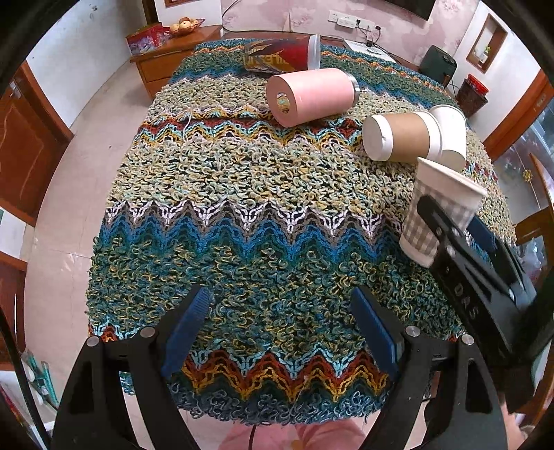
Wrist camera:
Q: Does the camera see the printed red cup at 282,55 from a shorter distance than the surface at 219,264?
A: no
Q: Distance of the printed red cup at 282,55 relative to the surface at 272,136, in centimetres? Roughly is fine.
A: 14
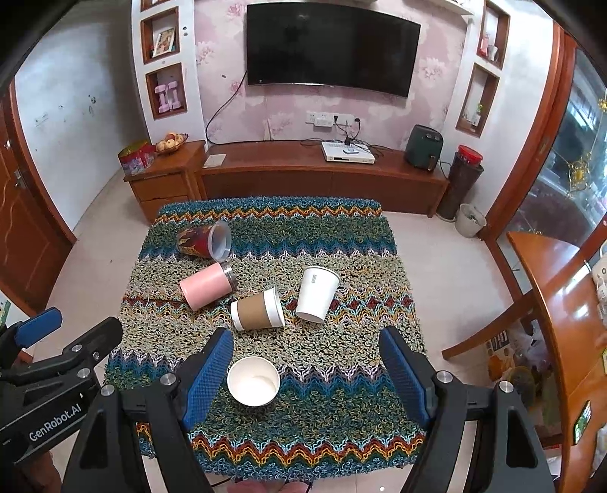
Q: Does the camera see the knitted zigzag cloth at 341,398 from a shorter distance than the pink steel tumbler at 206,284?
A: yes
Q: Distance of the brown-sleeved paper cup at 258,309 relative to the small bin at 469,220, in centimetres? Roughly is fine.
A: 175
